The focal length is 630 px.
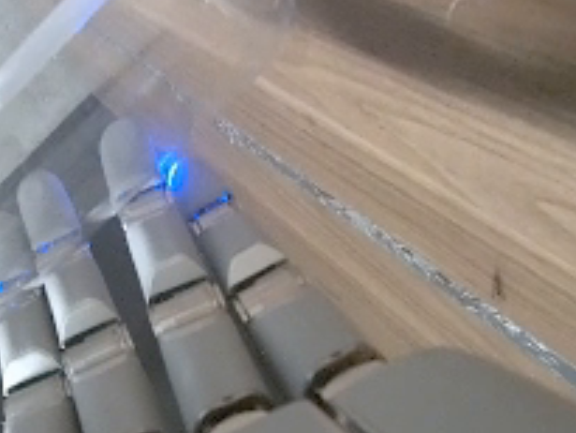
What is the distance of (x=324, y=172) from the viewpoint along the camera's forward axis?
34.4 centimetres

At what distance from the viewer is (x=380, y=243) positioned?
1.151ft

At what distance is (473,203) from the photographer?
0.242m

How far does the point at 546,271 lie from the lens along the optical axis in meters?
0.236

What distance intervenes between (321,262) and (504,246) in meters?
0.241

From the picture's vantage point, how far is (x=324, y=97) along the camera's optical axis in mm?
275

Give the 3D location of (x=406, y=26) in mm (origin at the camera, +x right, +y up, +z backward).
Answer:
(29, 47, -198)

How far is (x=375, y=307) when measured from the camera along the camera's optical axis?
0.454 metres

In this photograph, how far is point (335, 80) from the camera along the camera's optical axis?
0.256 metres

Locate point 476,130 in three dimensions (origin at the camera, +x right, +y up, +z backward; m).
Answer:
(0.051, 0.021, -0.209)

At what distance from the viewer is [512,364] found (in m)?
0.320

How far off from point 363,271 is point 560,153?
8.96 inches

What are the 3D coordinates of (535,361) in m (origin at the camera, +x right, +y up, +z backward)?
(0.099, -0.058, -0.298)

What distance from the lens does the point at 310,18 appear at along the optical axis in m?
0.237
